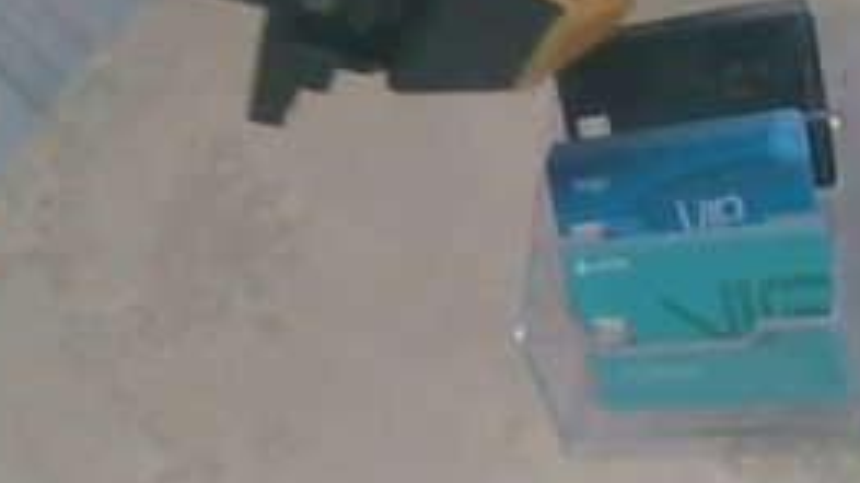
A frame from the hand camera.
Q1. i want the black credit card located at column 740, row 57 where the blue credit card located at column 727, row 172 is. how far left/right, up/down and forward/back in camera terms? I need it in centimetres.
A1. left: 0.5, then down: 3.6, then back: 0.7

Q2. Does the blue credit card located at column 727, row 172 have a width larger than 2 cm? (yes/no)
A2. yes

